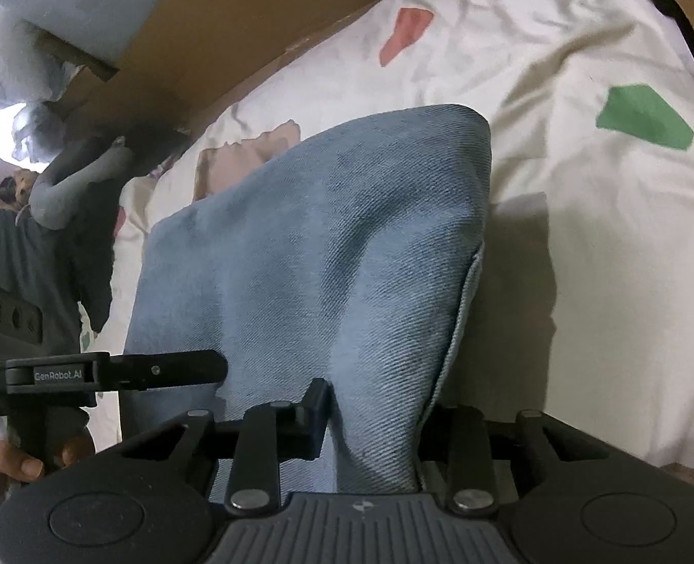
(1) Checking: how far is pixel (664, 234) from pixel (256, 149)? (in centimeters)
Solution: 36.5 cm.
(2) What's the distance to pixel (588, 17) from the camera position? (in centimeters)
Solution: 16.8 cm.
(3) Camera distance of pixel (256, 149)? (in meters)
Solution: 0.376 m.
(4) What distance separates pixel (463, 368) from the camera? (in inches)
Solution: 6.6 in.
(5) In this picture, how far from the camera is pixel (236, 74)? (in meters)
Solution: 0.572 m.
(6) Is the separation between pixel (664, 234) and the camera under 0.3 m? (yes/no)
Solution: Yes.
